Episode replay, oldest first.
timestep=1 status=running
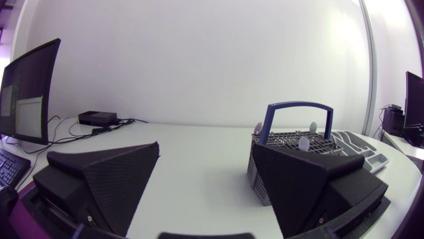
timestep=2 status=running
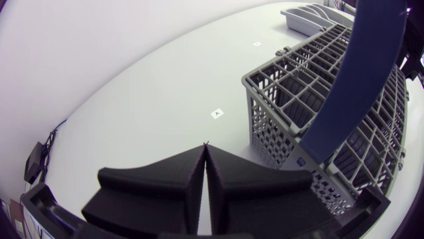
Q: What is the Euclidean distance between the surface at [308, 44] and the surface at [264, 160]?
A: 13.9 cm
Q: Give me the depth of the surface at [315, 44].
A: 11.5 cm
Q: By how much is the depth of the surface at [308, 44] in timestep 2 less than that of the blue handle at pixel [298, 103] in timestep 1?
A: 16.5 cm
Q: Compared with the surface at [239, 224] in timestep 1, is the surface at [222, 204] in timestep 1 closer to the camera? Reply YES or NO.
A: NO
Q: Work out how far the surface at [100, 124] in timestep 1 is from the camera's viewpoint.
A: 65.1 cm
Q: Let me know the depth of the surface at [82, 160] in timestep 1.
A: 4.3 cm
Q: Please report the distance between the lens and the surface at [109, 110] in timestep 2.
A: 33.7 cm
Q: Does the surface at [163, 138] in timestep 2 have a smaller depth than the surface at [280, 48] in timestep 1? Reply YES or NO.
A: YES
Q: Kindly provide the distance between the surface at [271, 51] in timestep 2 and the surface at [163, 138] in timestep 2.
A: 30.5 cm
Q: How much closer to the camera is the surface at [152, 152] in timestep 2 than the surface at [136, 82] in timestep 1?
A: 52.6 cm
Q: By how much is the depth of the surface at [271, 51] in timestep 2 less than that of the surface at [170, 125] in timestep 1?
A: 45.2 cm
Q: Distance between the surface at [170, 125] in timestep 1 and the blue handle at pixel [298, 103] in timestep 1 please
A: 63.6 cm
